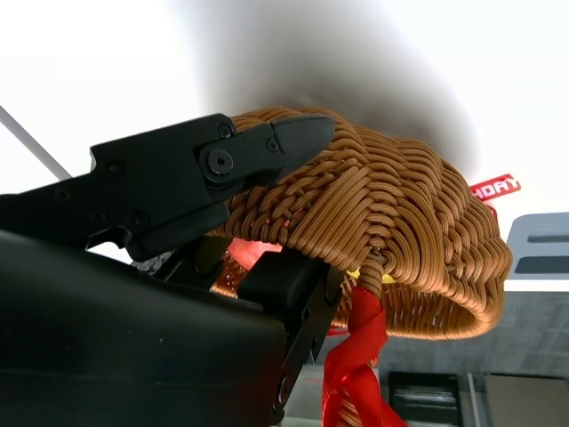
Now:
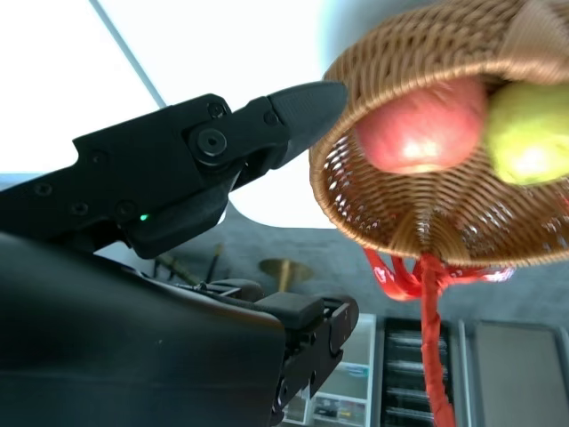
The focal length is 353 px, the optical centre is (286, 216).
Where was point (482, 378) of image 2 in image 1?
out of view
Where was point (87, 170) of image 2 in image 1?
on the gripper
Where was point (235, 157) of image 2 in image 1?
on the gripper
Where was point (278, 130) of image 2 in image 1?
on the gripper
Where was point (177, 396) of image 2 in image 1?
on the gripper
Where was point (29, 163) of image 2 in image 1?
out of view
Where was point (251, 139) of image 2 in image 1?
on the gripper
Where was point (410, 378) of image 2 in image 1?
out of view
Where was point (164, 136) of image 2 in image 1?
on the gripper
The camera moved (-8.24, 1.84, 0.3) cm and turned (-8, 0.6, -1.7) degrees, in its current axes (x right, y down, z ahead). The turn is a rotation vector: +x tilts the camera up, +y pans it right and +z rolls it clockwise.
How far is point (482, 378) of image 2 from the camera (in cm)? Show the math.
In image 1: out of view, so can't triangulate
Estimated depth ~ 285.5 cm
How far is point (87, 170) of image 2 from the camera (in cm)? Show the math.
In image 1: it moves with the camera, so can't triangulate
Estimated depth ~ 6.6 cm
